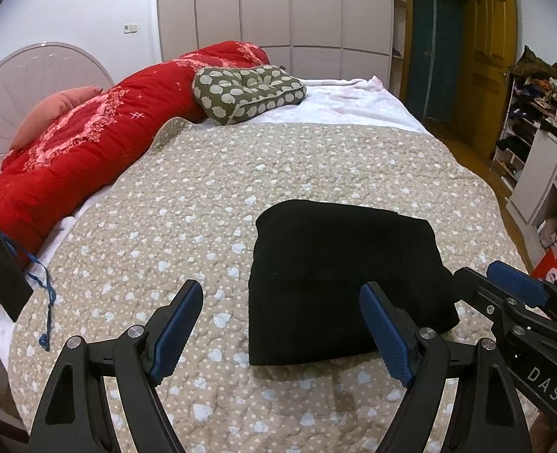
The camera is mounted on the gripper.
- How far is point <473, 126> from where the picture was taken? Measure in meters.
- Approximately 1.824 m.
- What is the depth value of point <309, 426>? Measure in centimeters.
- Approximately 14.0 cm.
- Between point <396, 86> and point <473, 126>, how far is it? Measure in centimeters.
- Approximately 102.7 cm.
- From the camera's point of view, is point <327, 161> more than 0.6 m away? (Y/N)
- N.
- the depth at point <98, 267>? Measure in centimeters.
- Approximately 26.2 cm.
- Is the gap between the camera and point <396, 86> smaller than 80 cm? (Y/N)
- N.
